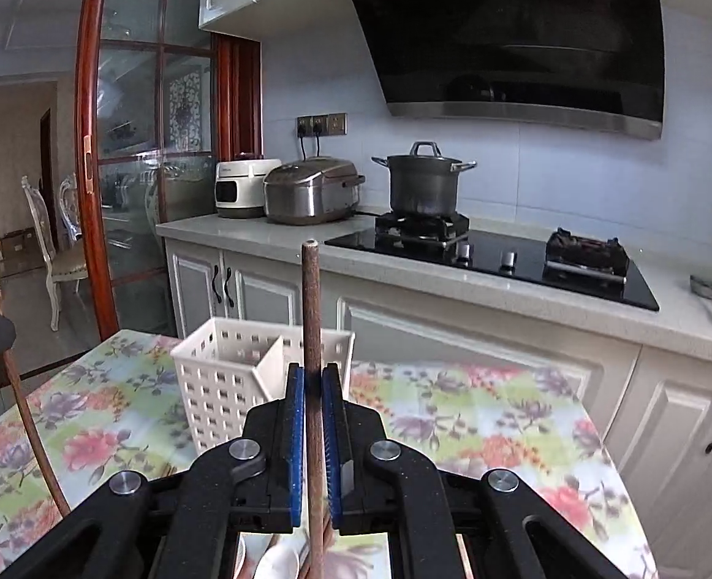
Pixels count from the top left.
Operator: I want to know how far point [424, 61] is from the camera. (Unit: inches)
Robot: Roughly 38.9 inches.
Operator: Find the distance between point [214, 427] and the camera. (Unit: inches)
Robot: Roughly 12.6 inches from the viewpoint.
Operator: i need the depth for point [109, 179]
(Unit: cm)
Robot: Estimated at 122.0 centimetres.
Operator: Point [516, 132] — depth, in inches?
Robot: Approximately 42.3 inches.
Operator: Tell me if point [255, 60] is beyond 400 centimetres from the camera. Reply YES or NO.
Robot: NO
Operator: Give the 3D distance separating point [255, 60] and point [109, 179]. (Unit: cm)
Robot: That's roughly 89.0 centimetres.
